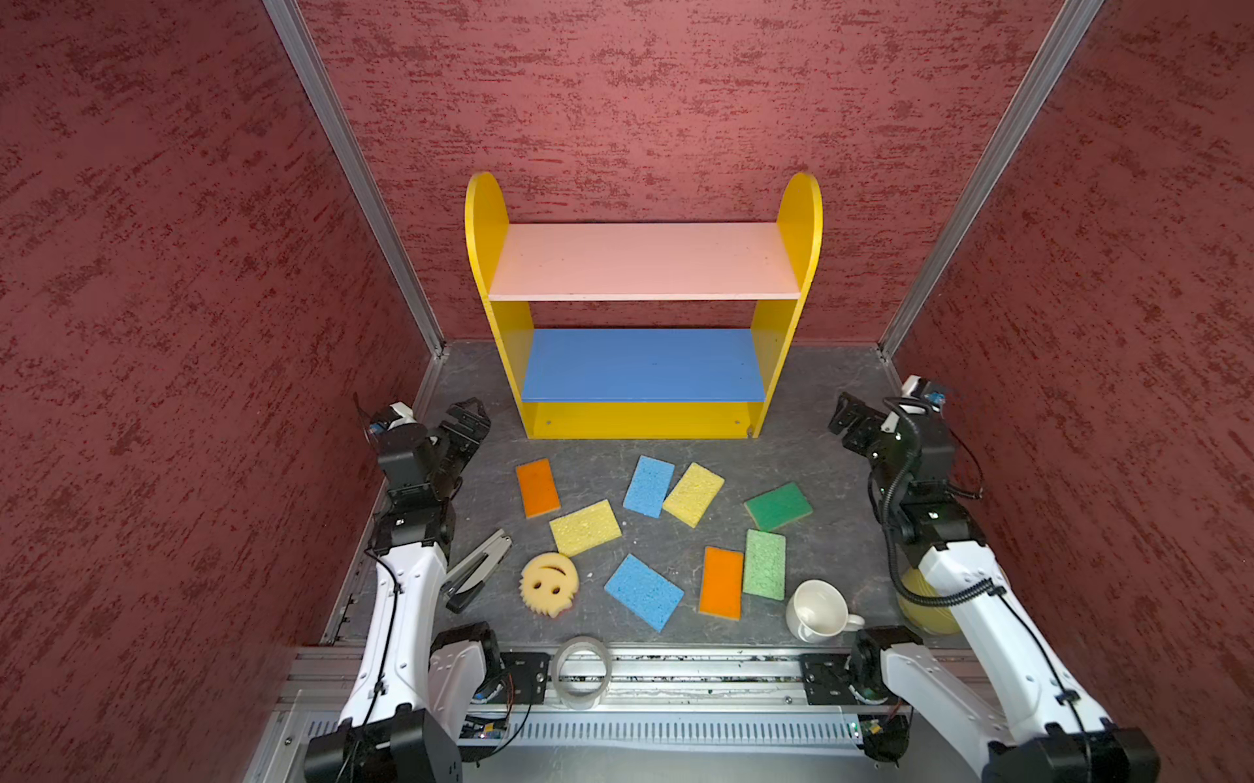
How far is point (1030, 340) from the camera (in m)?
0.828
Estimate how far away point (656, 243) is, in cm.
82.9
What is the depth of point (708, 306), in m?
1.176
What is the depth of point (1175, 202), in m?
0.604
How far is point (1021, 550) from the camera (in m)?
0.843
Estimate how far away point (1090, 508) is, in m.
0.713
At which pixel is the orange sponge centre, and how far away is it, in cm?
(722, 576), 85.0 cm
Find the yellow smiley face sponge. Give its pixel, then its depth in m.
(552, 575), 0.827 m
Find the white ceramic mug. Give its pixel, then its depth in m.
(815, 608), 0.817 m
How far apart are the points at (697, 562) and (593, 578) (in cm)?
19.3
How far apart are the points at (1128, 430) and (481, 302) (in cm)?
95.5
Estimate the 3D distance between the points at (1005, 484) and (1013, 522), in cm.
6.9
